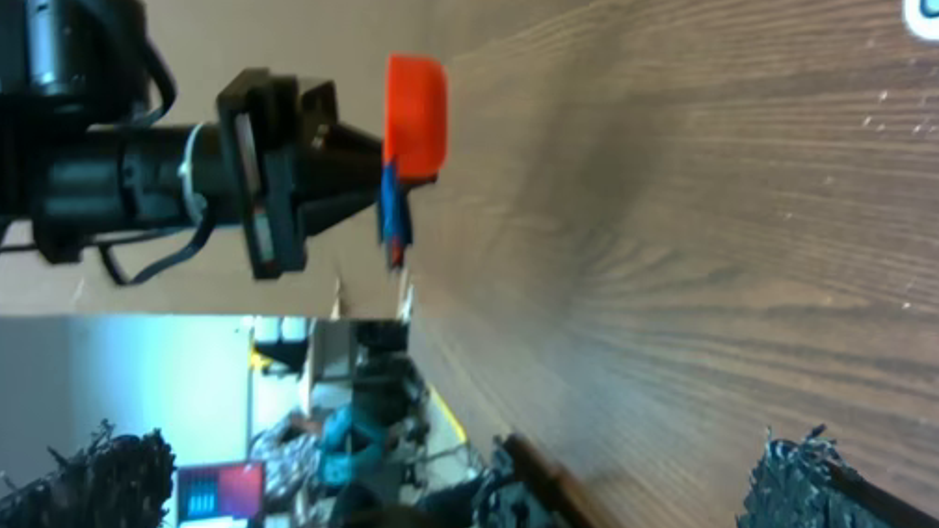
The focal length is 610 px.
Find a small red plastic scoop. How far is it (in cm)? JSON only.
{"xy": [415, 132], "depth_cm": 29.6}
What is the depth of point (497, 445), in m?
0.55
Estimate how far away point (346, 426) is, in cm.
309.3
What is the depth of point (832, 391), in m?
0.25
